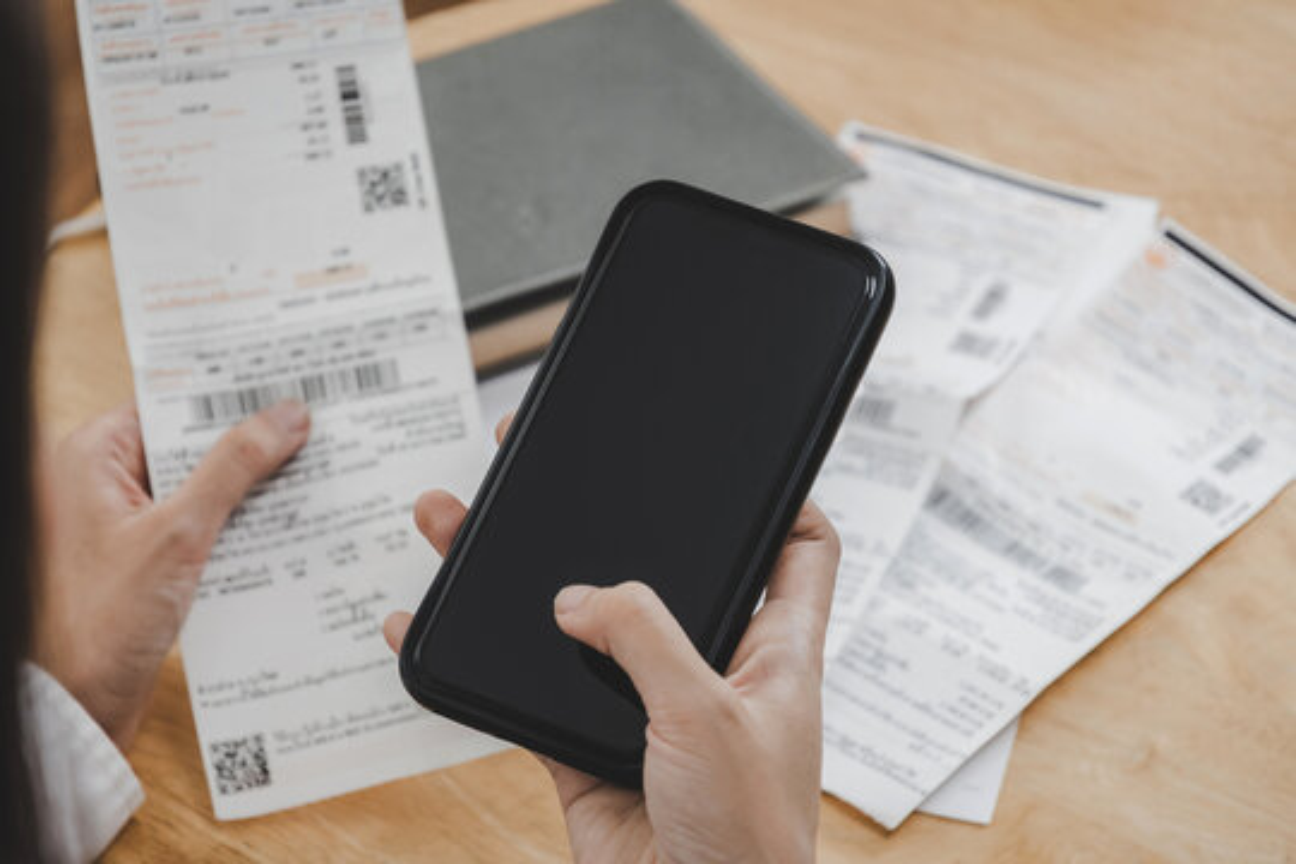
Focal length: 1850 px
How far from the camera would you say the black smartphone is in mm? Just the number.
447
Is the long white receipt at x=1064, y=514 more distant from the camera than 200 mm? Answer yes or no.
yes
Which object, the point at x=1182, y=435 or the point at x=666, y=241, has more distance to the camera?
point at x=1182, y=435
Compared with the point at x=162, y=721, is the point at x=1078, y=219 closer to the camera? Answer yes or no.
no
